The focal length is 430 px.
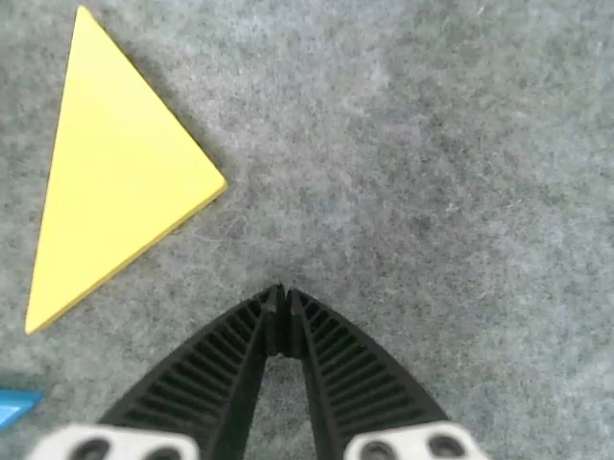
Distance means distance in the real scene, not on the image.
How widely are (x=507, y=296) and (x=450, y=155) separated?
4.9 centimetres

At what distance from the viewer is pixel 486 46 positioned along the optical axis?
0.146m

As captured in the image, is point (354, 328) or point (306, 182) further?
point (306, 182)

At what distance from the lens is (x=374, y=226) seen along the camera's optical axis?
0.138 m

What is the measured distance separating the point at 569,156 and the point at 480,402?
0.086 meters

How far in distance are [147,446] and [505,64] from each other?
149 millimetres

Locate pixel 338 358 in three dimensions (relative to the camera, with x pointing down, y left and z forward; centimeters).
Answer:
(2.9, -0.8, 9.5)

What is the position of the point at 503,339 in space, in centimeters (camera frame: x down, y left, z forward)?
(3.7, -6.4, 13.9)

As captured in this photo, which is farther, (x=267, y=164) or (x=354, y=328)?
(x=267, y=164)

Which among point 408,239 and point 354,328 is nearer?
point 354,328

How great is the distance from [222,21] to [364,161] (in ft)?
0.206

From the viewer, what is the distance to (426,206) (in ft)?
0.460

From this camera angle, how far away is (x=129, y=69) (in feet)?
0.420

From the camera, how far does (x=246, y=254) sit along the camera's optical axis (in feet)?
0.436

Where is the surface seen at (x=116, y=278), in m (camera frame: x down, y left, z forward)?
(0.016, 0.055, 0.129)

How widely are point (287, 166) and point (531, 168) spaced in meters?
0.081

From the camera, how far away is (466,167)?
143mm

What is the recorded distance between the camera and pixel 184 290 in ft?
0.428

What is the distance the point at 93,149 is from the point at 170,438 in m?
0.088

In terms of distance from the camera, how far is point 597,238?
0.475 feet

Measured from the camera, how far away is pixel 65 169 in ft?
0.411
